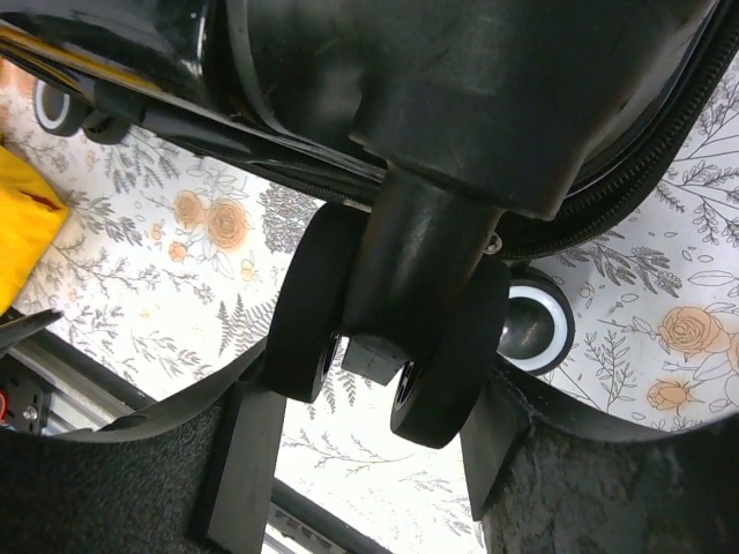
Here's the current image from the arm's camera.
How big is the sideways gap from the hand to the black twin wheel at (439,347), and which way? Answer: 0.015 metres to the right, approximately.
